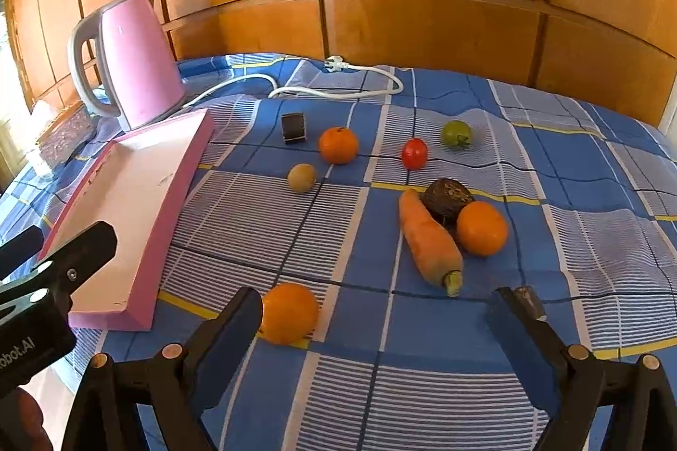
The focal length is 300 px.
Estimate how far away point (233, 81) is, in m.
0.45
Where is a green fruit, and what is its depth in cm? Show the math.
Position in the image: (457, 133)
Opposite edges: (440, 134), (472, 134)
Size in pixels = 472 - 440 = 32 px
True size ~ 3.3 cm
Depth = focal length * true size / size in pixels = 300 * 3.3 / 32 = 30.9 cm
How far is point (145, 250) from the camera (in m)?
0.16
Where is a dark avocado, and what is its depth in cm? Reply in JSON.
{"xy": [447, 197], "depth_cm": 22.4}
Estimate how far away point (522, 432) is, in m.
0.11
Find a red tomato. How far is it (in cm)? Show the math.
Position in the image: (414, 153)
Opposite edges: (414, 137), (414, 170)
Size in pixels = 170 - 137 = 33 px
True size ~ 3.1 cm
Depth = focal length * true size / size in pixels = 300 * 3.1 / 33 = 28.2 cm
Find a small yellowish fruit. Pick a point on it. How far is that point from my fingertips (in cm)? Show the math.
Where the fingertips would meet: at (376, 284), depth ~ 12.9 cm
Small yellowish fruit: at (301, 177), depth ~ 24.9 cm
Forward = object depth - fingertip depth = 24.9 - 12.9 = 12.0 cm
Right of the fingertips ~ -6.3 cm
Down from the fingertips ~ -5.9 cm
Distance = sqrt(forward**2 + right**2 + down**2) = sqrt(12.0**2 + (-6.3)**2 + (-5.9)**2) = 14.8 cm
